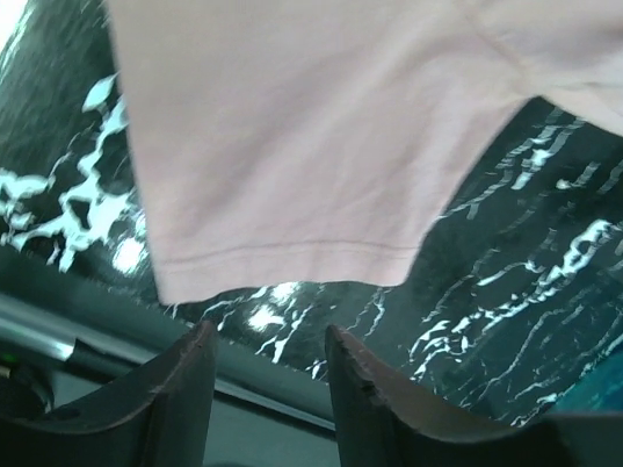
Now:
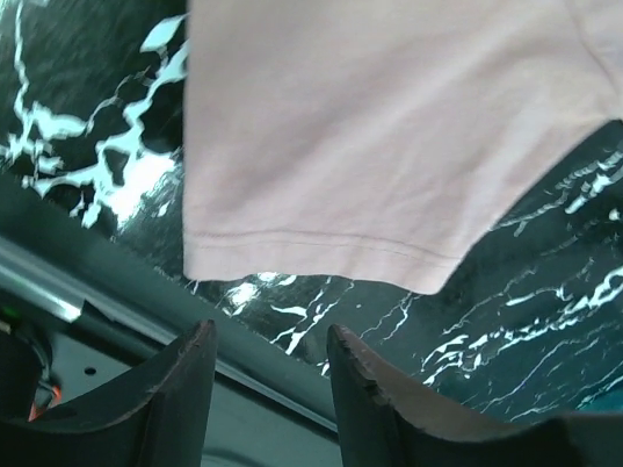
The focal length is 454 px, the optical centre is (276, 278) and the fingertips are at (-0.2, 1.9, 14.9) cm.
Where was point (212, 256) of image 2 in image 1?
[182, 280]
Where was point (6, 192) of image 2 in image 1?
out of view
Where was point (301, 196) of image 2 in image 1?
[253, 214]
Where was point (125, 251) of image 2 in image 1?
[104, 288]
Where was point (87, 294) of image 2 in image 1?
[78, 332]
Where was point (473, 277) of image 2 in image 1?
[438, 263]
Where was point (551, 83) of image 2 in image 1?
[462, 75]
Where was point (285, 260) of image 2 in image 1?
[253, 274]
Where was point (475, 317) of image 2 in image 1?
[450, 302]
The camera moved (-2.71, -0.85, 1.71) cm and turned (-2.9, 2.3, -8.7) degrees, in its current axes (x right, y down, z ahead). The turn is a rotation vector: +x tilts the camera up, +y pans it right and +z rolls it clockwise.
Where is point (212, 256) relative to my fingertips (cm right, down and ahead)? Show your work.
In image 1: (182, 280)
Lens distortion: small
With the camera's turn undone = (182, 280) rotated by (2.9, -2.3, 8.7) degrees = (165, 241)
Parallax in x = 165 − 212 = -47 px
Pixels from centre = 165 − 276 = -111 px
Depth = (focal length × move right − pixels from centre × move ahead) / parallax = (454 × (-2.71) − (-111) × 1.71) / (-47) = (-1230.34 − (-189.81)) / (-47) = -1040.53 / (-47) = 22.1 cm
Right of the camera = (x − centre x) × depth / focal length = (212 − 276) × 22.1 / 454 = -3.1 cm
Down from the camera = (y − centre y) × depth / focal length = (256 − 278) × 22.1 / 454 = -1.1 cm
From the fingertips = (right, down, depth) − fingertips = (-3.1, -1.1, 22.1) − (-0.2, 1.9, 14.9) = (-2.9, -3.0, 7.2) cm
If I closed now, would that point be between the fingertips? no
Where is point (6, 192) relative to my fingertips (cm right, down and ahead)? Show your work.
In image 1: out of view, so can't triangulate
Depth ≈ 20.0 cm
Right of the camera ≈ -12.1 cm
Down from the camera ≈ -3.8 cm
From the fingertips = (right, down, depth) − fingertips = (-12.1, -3.8, 20.0) − (-0.2, 1.9, 14.9) = (-11.9, -5.7, 5.1) cm
If I closed now, would that point be between the fingertips? no
